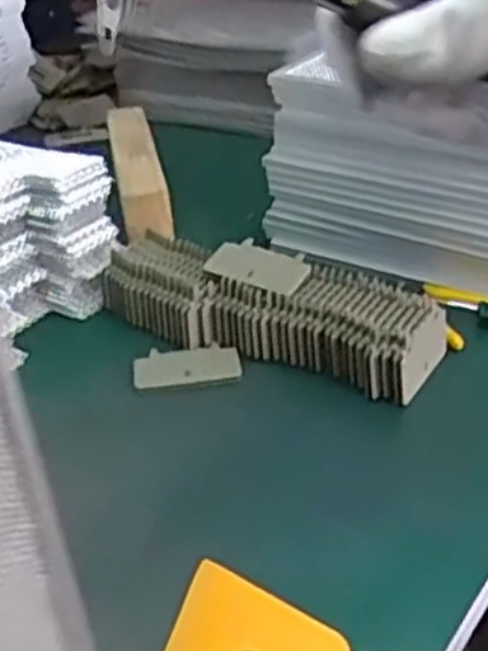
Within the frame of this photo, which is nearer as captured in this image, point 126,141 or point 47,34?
point 126,141

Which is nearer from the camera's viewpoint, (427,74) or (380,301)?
(427,74)

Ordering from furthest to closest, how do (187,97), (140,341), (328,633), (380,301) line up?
(187,97), (140,341), (380,301), (328,633)

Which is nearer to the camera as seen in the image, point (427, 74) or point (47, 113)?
point (427, 74)

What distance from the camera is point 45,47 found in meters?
1.24

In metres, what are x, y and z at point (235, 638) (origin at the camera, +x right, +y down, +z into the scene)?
(-0.005, 0.174, 0.526)

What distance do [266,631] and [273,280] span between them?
0.31m

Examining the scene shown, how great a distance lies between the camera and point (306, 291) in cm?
74.8

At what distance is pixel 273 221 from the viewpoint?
2.998 feet

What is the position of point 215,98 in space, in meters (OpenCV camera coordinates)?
(-0.038, -0.299, 1.195)

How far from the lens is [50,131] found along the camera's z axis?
1221 mm

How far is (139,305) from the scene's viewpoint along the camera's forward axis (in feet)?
2.63

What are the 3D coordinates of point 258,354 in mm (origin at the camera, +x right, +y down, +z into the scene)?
(12, 23, 753)

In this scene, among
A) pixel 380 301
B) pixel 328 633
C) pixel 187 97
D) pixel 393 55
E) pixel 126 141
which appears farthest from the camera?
pixel 187 97

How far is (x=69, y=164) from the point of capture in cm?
85.0

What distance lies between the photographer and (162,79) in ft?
4.00

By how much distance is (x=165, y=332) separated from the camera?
0.79 meters

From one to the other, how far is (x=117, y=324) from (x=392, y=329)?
0.26 metres

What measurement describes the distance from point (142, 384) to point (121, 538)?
20.6cm

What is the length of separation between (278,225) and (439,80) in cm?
67.5

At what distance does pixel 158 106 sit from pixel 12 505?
915mm

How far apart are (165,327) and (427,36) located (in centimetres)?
57.6

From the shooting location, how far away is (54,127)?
1.23 m
